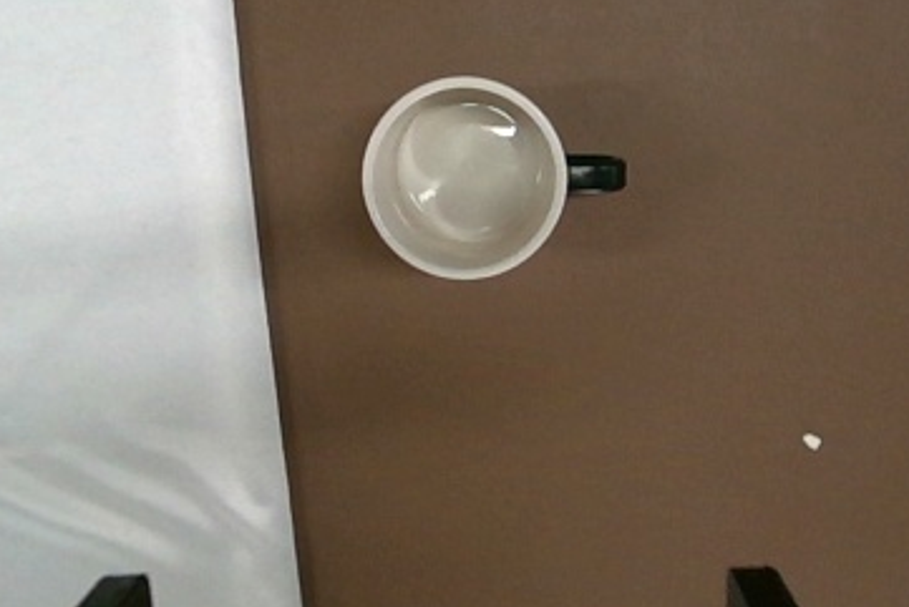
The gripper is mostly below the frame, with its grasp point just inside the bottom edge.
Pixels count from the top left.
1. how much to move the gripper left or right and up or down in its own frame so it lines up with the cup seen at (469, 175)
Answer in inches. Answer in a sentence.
To center the cup seen at (469, 175) on the tool axis, the gripper moves 0.2 in left and 1.8 in up.
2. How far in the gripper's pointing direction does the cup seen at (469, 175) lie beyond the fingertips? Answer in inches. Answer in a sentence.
The fingertips would draw level with the cup seen at (469, 175) after a forward move of 14.9 in.
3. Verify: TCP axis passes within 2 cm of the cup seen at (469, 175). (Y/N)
N
